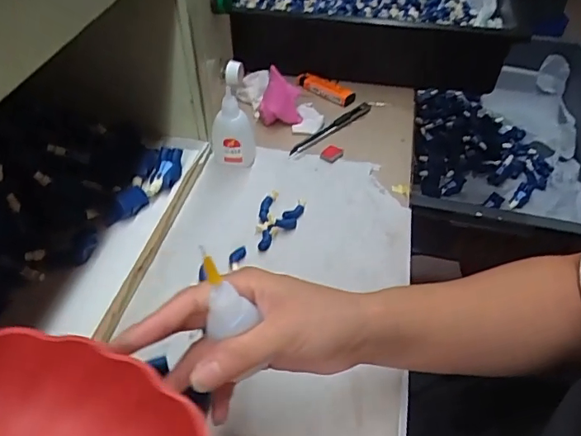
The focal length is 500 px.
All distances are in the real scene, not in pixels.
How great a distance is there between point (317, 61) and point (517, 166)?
451 millimetres

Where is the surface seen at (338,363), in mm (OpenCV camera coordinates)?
(28, 85, 291)

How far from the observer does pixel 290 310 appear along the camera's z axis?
27.6 cm

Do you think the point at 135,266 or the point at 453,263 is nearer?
the point at 135,266

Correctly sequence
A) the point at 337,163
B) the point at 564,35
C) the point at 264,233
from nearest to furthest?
1. the point at 264,233
2. the point at 337,163
3. the point at 564,35

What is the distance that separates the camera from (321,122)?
0.586 m

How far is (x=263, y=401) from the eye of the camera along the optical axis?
348 millimetres

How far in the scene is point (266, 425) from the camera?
33.9 centimetres

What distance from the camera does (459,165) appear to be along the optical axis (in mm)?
889

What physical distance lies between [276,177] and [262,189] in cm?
2.5

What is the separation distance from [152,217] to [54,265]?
0.303ft

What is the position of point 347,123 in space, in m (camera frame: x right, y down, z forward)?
(0.067, -0.111, 0.589)

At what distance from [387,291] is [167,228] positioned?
0.750 ft

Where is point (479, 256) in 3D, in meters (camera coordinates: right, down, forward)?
(0.284, 0.057, 0.750)

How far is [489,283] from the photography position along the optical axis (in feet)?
1.143

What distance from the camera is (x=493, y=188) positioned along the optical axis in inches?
33.74

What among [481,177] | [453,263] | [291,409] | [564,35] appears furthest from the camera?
[564,35]

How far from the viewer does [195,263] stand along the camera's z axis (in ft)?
1.463

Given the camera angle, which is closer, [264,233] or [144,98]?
[264,233]

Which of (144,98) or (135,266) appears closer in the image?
(135,266)

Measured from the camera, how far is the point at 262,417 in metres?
0.342

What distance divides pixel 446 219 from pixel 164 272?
414 mm

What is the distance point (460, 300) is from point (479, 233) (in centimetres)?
42.1
